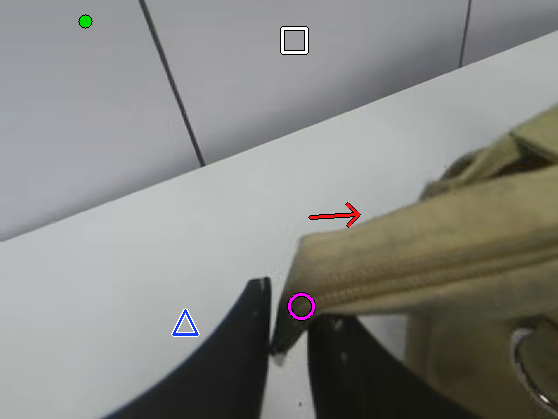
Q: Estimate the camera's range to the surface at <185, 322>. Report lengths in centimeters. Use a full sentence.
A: Along the camera's viewing axis, the surface at <185, 322> is 32.7 centimetres out.
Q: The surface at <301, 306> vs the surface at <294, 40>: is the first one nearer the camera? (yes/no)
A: yes
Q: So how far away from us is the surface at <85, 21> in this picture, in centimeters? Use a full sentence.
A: The distance between the camera and the surface at <85, 21> comes out to 34.9 centimetres.
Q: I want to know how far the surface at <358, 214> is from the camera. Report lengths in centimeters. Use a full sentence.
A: Along the camera's viewing axis, the surface at <358, 214> is 38.1 centimetres out.
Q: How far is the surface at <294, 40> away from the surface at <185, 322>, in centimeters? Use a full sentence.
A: The distance from the surface at <294, 40> to the surface at <185, 322> is 29.6 centimetres.
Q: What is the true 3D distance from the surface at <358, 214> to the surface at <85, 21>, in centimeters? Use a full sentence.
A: The estimated distance from the surface at <85, 21> to the surface at <358, 214> is 27.8 centimetres.
